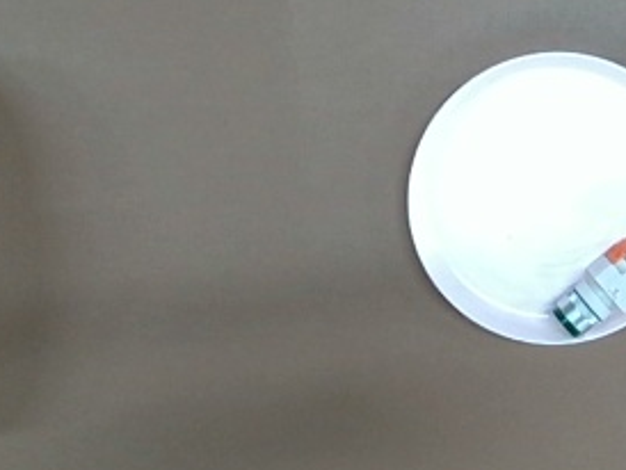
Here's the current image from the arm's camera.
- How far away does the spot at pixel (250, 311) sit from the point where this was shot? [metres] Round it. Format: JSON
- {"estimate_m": 0.60}
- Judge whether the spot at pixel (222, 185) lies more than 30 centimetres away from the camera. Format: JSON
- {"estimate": true}
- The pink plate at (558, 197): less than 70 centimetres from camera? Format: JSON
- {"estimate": true}
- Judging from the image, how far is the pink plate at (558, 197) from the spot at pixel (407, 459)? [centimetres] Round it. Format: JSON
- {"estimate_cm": 20}
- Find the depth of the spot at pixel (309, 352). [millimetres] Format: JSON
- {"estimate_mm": 599}
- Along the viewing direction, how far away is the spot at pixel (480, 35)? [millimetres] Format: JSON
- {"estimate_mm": 556}
